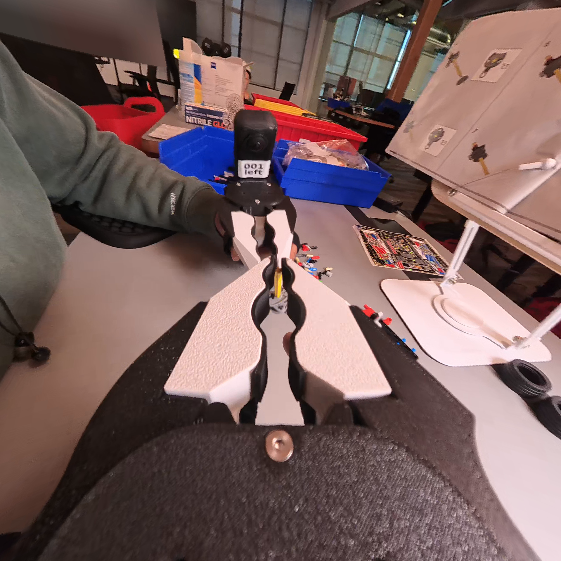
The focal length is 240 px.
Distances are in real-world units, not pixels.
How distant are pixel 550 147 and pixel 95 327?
0.53 meters

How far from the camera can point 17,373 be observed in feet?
0.67

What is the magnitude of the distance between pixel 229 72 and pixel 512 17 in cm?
102.6

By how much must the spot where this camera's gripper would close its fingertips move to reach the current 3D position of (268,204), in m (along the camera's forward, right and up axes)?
(0.137, -0.015, 0.078)

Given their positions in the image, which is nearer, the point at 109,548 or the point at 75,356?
the point at 109,548

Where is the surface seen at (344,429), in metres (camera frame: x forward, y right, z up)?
(0.052, 0.014, -0.033)

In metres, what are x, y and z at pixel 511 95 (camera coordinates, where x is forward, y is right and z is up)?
(0.290, 0.284, 0.227)

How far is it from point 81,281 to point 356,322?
1.133 ft

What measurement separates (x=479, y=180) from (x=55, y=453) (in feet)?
1.67

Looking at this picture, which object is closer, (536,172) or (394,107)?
(536,172)

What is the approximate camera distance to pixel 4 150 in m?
0.23

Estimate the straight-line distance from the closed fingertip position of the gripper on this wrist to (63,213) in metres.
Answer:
0.41

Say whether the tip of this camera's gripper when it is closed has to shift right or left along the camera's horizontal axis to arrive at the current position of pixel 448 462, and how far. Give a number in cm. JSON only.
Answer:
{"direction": "right", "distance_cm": 3.6}

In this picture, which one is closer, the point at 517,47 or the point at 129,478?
the point at 129,478

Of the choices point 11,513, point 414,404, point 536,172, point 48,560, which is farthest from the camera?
point 536,172

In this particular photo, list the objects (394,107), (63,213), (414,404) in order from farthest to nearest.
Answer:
(394,107) → (63,213) → (414,404)

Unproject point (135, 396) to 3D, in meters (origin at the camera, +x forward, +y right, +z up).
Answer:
(0.062, -0.038, -0.031)

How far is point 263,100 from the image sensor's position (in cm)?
110.8

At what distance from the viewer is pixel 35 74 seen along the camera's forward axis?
2.606ft

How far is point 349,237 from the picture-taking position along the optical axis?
53.2 centimetres

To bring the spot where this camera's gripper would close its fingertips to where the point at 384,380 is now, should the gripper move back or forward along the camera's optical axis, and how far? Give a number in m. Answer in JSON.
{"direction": "back", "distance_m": 0.086}

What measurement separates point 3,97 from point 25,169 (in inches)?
2.94

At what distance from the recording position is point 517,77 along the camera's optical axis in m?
0.29

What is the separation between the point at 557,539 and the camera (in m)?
0.19

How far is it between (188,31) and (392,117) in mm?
4729

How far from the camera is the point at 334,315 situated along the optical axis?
90 mm

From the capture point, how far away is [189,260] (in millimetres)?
365
